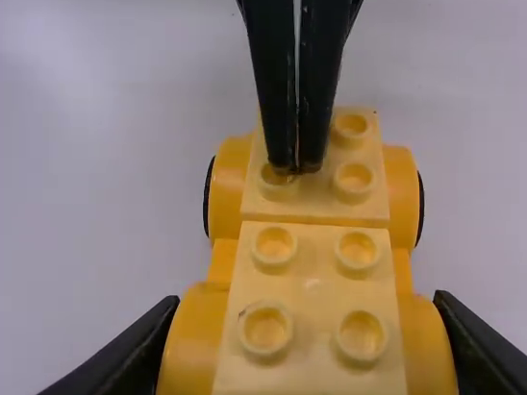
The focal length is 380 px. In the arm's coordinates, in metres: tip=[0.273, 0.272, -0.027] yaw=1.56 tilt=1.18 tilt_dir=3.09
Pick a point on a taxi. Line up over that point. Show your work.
Taxi: pixel (315, 290)
Spot straight below the gripper: (307, 315)
Offset right in the image ~ -0.001 m
Offset up in the image ~ -0.006 m, after correcting for the viewing angle (in raw pixels, the point is above the landing spot)
Image right, in the arm's axes = (cos(yaw), sin(yaw)) = (cos(1.56), sin(1.56)) = (0.011, 1.000)
Image up, in the arm's axes = (-sin(yaw), cos(yaw)) = (-1.000, 0.011)
Move = offset right * image right + offset up * image up = -0.001 * (0.011, 1.000) + (-0.006) * (-1.000, 0.011) = (0.006, -0.001) m
Target = tip + move = (0.273, 0.272) + (0.006, -0.001) = (0.279, 0.271) m
Length of the move = sqrt(0.006**2 + (-0.001)**2) = 0.006 m
Already lined up (within 0.02 m)? 0.006 < 0.02, so yes
